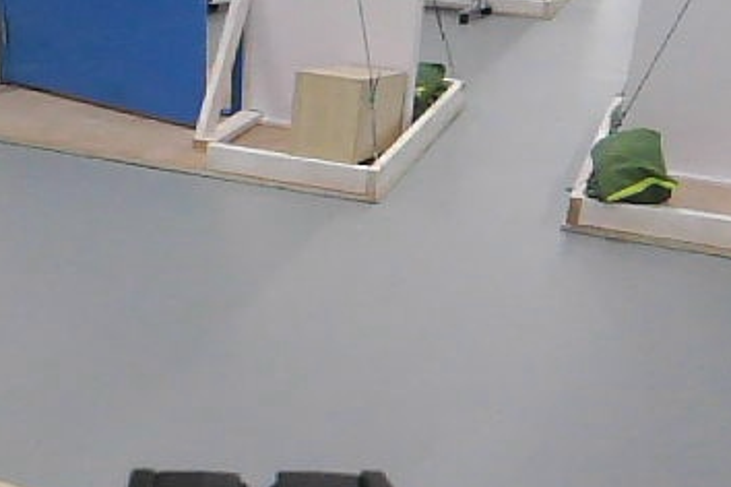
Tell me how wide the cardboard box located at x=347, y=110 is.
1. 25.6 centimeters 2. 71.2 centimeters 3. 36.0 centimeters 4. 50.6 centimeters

1

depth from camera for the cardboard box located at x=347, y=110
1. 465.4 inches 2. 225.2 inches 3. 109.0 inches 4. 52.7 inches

3

